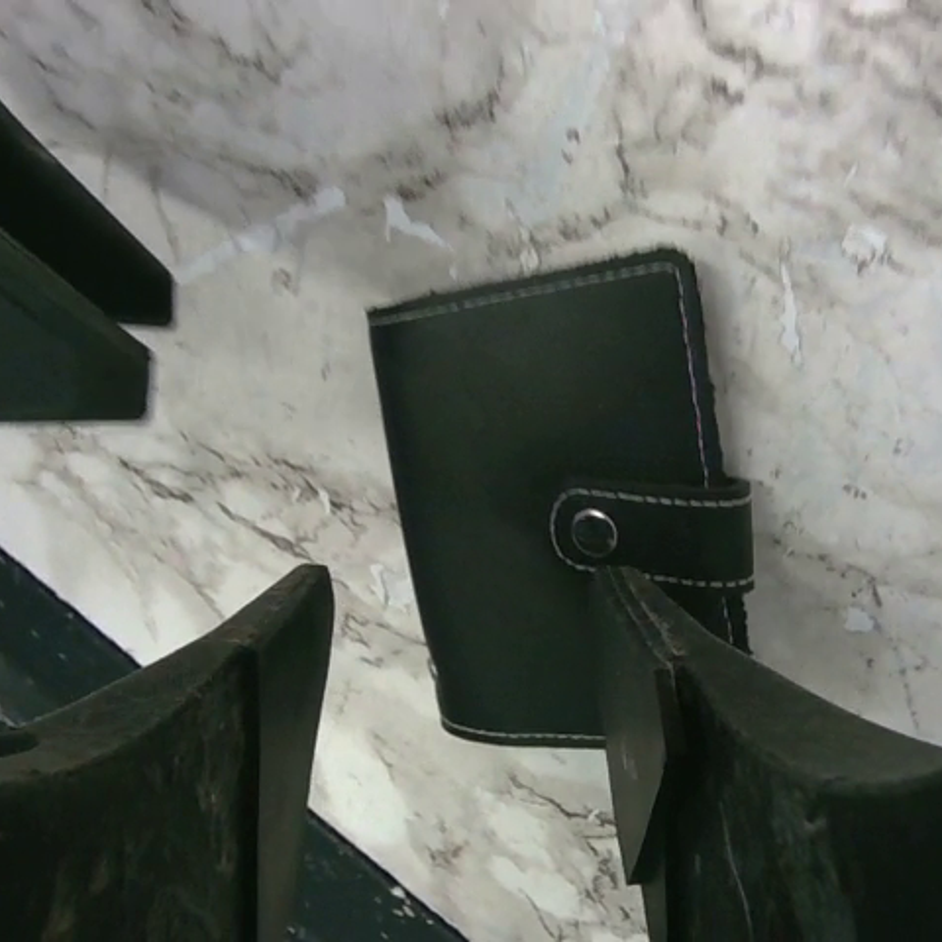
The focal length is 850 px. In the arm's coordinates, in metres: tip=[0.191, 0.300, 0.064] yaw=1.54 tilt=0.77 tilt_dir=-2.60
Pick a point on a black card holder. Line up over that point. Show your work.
Black card holder: pixel (562, 479)
Spot straight below the gripper: (543, 528)
Gap right in the picture ≈ 0.003 m
Gap up in the picture ≈ 0.010 m
Picture right, in the arm's axes = (cos(yaw), sin(yaw)) = (cos(1.54), sin(1.54)) = (0.031, 1.000)
Picture up, in the arm's axes = (-sin(yaw), cos(yaw)) = (-1.000, 0.031)
Move = gap right * picture right + gap up * picture up = 0.003 * (0.031, 1.000) + 0.010 * (-1.000, 0.031) = (-0.010, 0.003) m
Goal = tip + move = (0.191, 0.300) + (-0.010, 0.003) = (0.181, 0.303) m
Distance to move = sqrt((-0.010)^2 + 0.003^2) = 0.010 m
Lined up to begin with (within 0.02 m)? 0.010 < 0.02, so yes
